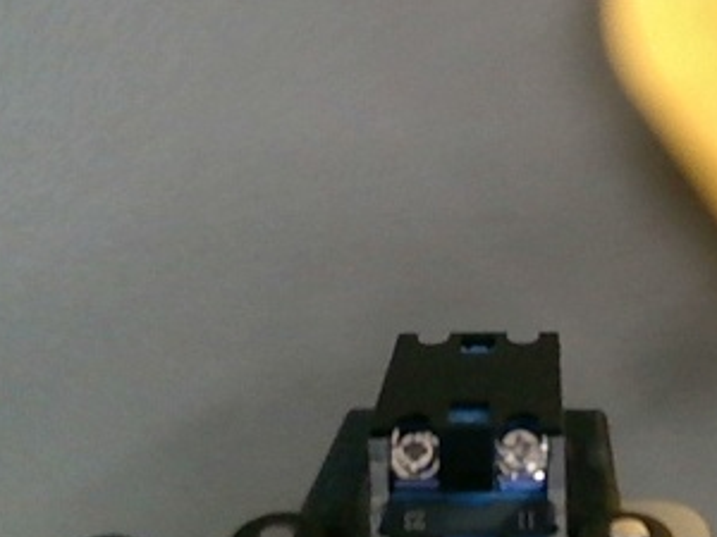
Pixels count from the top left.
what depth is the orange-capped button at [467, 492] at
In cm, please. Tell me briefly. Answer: Approximately 13.8 cm.
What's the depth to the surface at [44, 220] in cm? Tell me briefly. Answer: Somewhere near 25.7 cm.
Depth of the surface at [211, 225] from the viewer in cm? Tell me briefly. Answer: Its depth is about 25.2 cm.
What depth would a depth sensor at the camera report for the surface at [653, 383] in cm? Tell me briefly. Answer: Somewhere near 25.5 cm.
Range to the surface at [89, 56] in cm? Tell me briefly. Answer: Roughly 23.9 cm from the viewpoint.
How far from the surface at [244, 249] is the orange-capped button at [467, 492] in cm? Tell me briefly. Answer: ~12.9 cm
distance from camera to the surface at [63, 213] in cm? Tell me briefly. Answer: I'd estimate 25.5 cm.
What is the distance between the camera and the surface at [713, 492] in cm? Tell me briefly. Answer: 26.6 cm from the camera.
